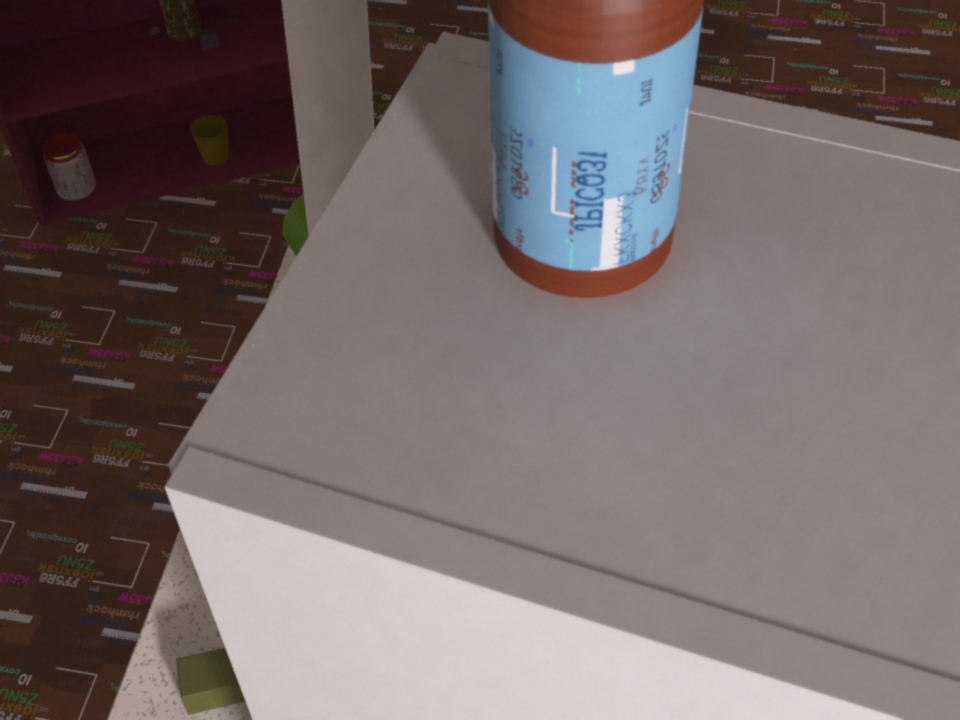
Input: Find which of the spot at pixel (645, 252) and the spot at pixel (518, 37) lies farther from the camera.
Output: That would be the spot at pixel (645, 252).
Input: I want to know how far the spot at pixel (273, 232) is from the camera. Use cm.
Output: Roughly 262.4 centimetres.
Input: Where along the depth axis is the spot at pixel (189, 569), counting from the camera? Use cm.
Output: Roughly 106.4 centimetres from the viewpoint.
Input: How far is the spot at pixel (932, 305) from where the picture was taken? Use cm.
Output: Roughly 48.1 centimetres from the viewpoint.
Input: What's the length of the vector from the spot at pixel (189, 569) to the spot at pixel (932, 305)? Use cm.
Output: About 73.0 centimetres.
Input: quick check: the spot at pixel (190, 666) or the spot at pixel (900, 401) closer to cam?
Output: The spot at pixel (900, 401) sits closer.
